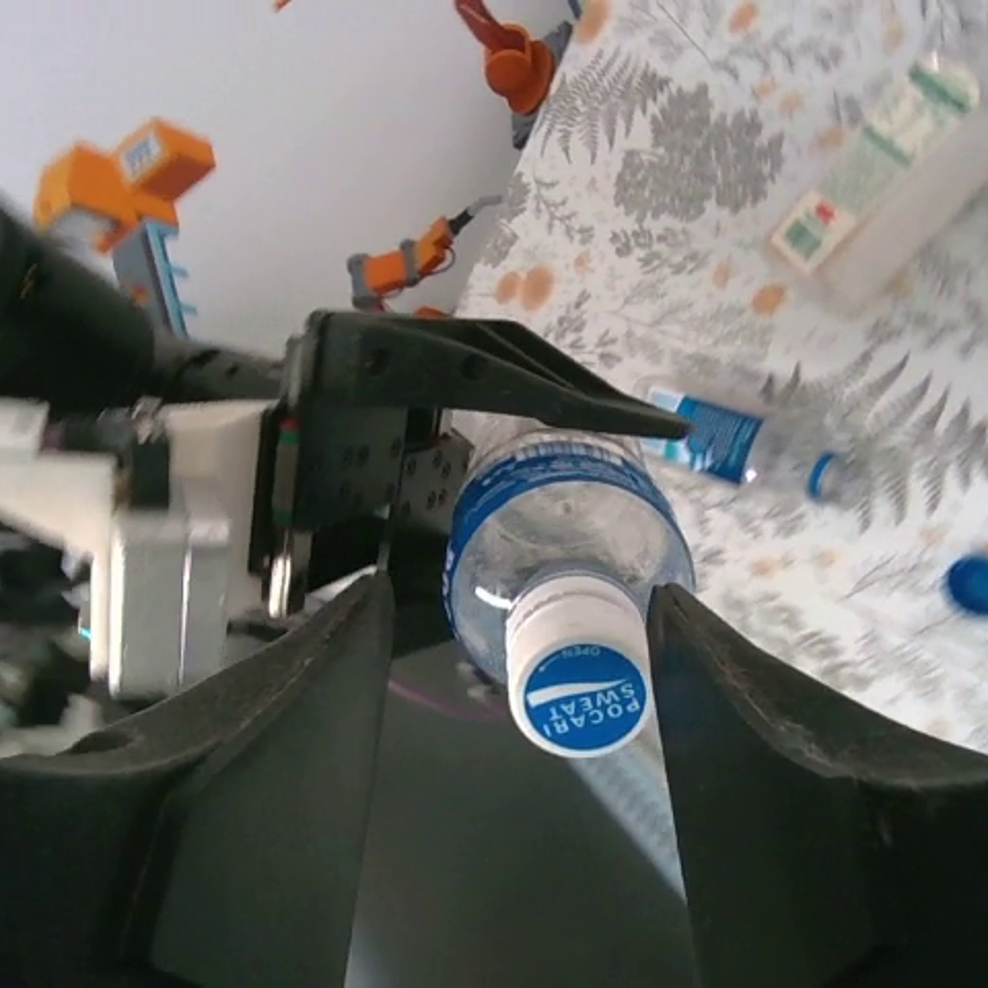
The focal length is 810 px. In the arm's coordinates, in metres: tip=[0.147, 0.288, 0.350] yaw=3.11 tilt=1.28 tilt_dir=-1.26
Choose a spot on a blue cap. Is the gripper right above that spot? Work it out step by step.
Blue cap: pixel (980, 581)
Going straight down, the gripper lands at: (589, 603)
Error right in the image ≈ -0.035 m (as if seen from straight overhead; perspective puts the point's pixel right of the landing spot)
Error up in the image ≈ 0.040 m
Image right, in the arm's axes = (cos(yaw), sin(yaw)) = (cos(3.11), sin(3.11)) = (-1.000, 0.032)
Image up, in the arm's axes = (-sin(yaw), cos(yaw)) = (-0.032, -1.000)
Move = error right * image right + error up * image up = -0.035 * (-1.000, 0.032) + 0.040 * (-0.032, -1.000) = (0.034, -0.041) m
Target = tip + move = (0.147, 0.288) + (0.034, -0.041) = (0.181, 0.247) m
Length of the move = sqrt(0.034^2 + (-0.041)^2) = 0.053 m
Lined up (within 0.02 m)? 0.053 >= 0.02, so no
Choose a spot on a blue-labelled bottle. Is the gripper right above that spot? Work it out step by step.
Blue-labelled bottle: pixel (562, 544)
Going straight down, the gripper lands at: (589, 603)
Error right in the image ≈ -0.023 m
Error up in the image ≈ 0.017 m
Image right, in the arm's axes = (cos(yaw), sin(yaw)) = (cos(3.11), sin(3.11)) = (-1.000, 0.032)
Image up, in the arm's axes = (-sin(yaw), cos(yaw)) = (-0.032, -1.000)
Move = error right * image right + error up * image up = -0.023 * (-1.000, 0.032) + 0.017 * (-0.032, -1.000) = (0.022, -0.018) m
Target = tip + move = (0.147, 0.288) + (0.022, -0.018) = (0.169, 0.270) m
Length of the move = sqrt(0.022^2 + (-0.018)^2) = 0.028 m
Lined up (within 0.02 m)? 0.028 >= 0.02, so no
